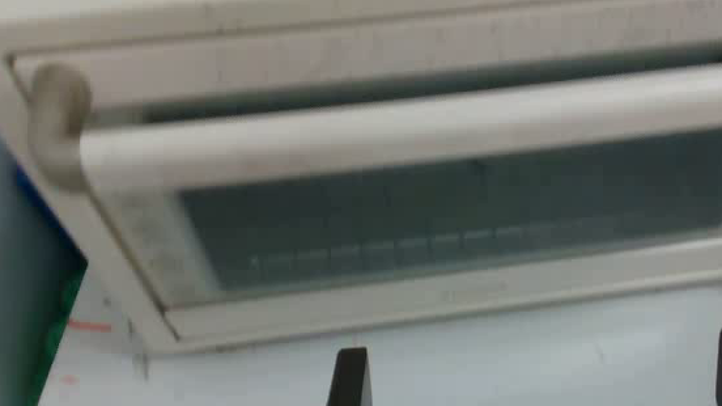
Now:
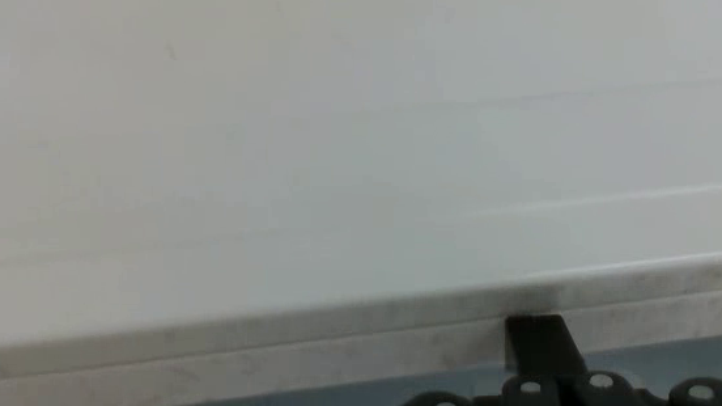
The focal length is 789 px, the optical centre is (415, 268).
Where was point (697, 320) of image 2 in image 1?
[662, 25]
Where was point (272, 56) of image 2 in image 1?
out of view
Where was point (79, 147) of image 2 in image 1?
out of view
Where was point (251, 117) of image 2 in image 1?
out of view
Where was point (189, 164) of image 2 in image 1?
out of view
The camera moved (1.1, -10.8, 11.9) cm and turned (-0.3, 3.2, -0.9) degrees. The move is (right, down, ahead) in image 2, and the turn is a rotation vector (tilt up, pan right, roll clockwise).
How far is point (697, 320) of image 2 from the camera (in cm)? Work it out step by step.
Match in image 1: (662, 25)
Lens distortion: small
Corrected for the turn = (662, 25) rotated by (0.3, -3.2, 0.9) degrees = (618, 28)
Parallax in y = 28 - 320 = -292 px
Pixels from centre = 28 - 268 = -240 px
Depth = (focal length * move down - pixels from centre * move ahead) / parallax = (789 * (-10.8) - (-240) * 11.9) / (-292) = (-8521.2 - (-2856)) / (-292) = -5665.2 / (-292) = 19.4 cm
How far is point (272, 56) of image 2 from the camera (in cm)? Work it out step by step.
Match in image 1: out of view, so can't triangulate
Depth ~ 21.0 cm
